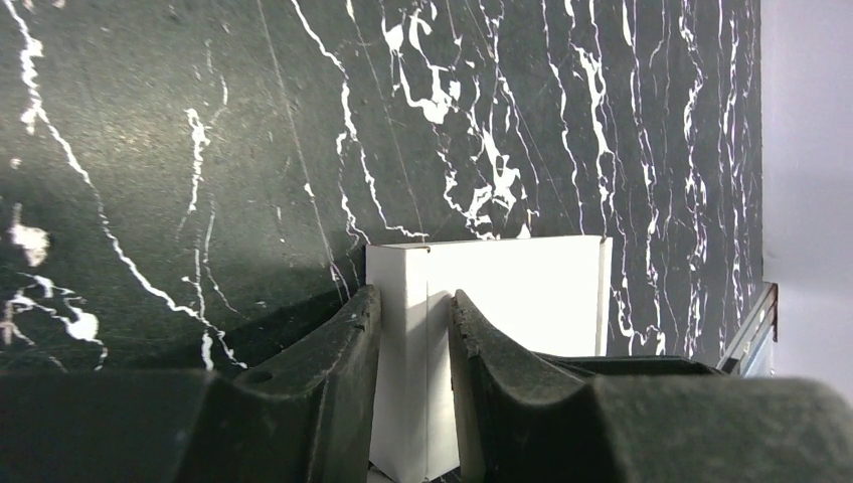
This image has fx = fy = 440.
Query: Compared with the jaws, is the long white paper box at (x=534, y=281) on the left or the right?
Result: right
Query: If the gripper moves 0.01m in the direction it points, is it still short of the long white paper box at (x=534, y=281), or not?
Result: yep
